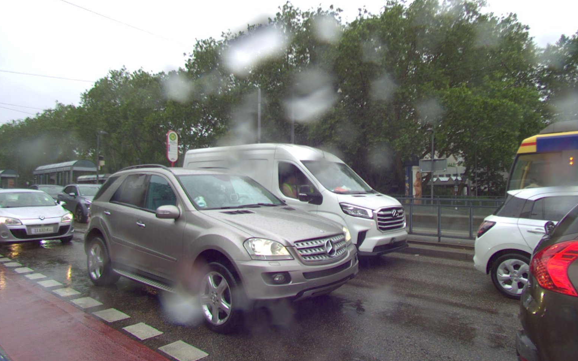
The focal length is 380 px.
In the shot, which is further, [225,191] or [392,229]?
[392,229]

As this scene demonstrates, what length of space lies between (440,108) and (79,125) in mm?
54545

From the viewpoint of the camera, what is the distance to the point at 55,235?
961cm

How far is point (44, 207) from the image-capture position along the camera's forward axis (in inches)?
382

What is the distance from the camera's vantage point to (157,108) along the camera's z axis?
204ft

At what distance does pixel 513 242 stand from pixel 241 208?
11.5 ft

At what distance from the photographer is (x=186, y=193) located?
15.0 feet

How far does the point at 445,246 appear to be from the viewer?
841 centimetres

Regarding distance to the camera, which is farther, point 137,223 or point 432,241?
point 432,241

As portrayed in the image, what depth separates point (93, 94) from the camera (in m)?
62.1

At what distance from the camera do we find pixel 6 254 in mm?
8686

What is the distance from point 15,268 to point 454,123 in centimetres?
3022

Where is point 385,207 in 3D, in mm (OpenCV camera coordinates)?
(1737, 471, 6679)

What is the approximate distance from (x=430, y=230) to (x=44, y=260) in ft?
31.0

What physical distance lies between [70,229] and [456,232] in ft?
33.6

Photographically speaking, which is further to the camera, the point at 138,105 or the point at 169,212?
the point at 138,105

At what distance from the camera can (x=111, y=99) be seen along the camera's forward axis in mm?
63207

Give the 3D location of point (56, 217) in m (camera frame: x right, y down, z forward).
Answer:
(-5.91, 0.92, 9.70)

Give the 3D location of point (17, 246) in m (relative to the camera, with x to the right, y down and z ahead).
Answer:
(-6.63, 1.56, 9.33)

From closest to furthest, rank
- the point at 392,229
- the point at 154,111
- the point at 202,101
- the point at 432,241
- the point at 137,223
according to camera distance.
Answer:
the point at 137,223
the point at 392,229
the point at 432,241
the point at 202,101
the point at 154,111

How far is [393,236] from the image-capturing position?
22.0 ft

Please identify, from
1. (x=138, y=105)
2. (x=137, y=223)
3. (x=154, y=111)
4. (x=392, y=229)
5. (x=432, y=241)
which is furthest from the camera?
(x=154, y=111)

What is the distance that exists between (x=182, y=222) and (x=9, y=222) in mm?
7319
